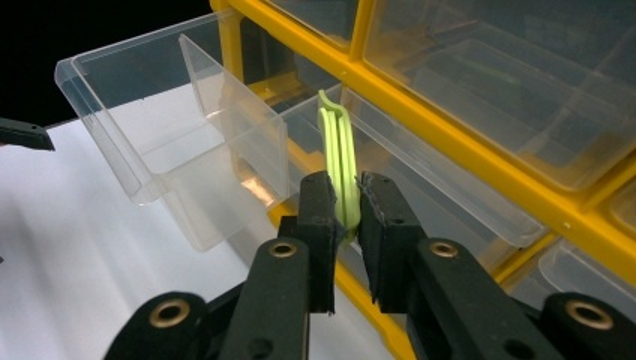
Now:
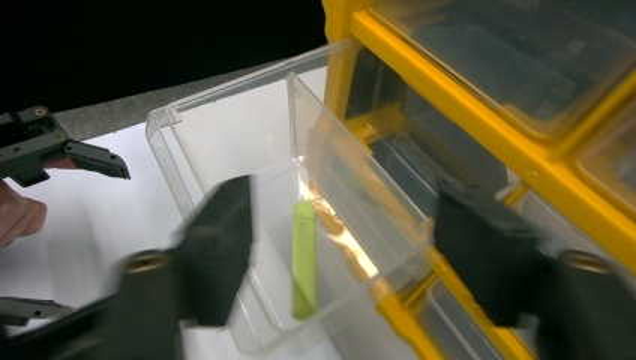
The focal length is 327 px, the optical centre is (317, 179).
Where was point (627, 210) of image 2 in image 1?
[391, 81]
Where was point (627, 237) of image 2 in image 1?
[391, 97]
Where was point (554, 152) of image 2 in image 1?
[350, 54]
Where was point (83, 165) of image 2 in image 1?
[8, 140]
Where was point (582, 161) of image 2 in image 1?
[365, 55]
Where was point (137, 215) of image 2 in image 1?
[69, 201]
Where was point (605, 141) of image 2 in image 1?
[371, 38]
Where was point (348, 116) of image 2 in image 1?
[247, 81]
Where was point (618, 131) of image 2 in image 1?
[374, 29]
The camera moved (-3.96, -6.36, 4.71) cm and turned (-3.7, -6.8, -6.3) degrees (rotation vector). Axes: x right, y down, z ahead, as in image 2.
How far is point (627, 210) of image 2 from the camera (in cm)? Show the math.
Match in image 1: (391, 81)
Lens distortion: small
Without the rotation = (391, 81) rotated by (3.7, 6.8, 6.3) degrees = (447, 65)
Disparity in x = 447 - 627 = -180 px
Pixels from centre = 447 - 317 = 130 px
Depth = (focal length * move right - pixels from centre * move ahead) / disparity = (327 * (-3.96) - 130 * 4.71) / (-180) = (-1294.92 - 612.3) / (-180) = -1907.22 / (-180) = 10.6 cm
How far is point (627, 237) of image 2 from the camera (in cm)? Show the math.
Match in image 1: (391, 97)
Lens distortion: small
Without the rotation = (391, 97) rotated by (3.7, 6.8, 6.3) degrees = (445, 82)
Disparity in x = 445 - 627 = -182 px
Pixels from centre = 445 - 317 = 128 px
Depth = (focal length * move right - pixels from centre * move ahead) / disparity = (327 * (-3.96) - 128 * 4.71) / (-182) = (-1294.92 - 602.88) / (-182) = -1897.8 / (-182) = 10.4 cm
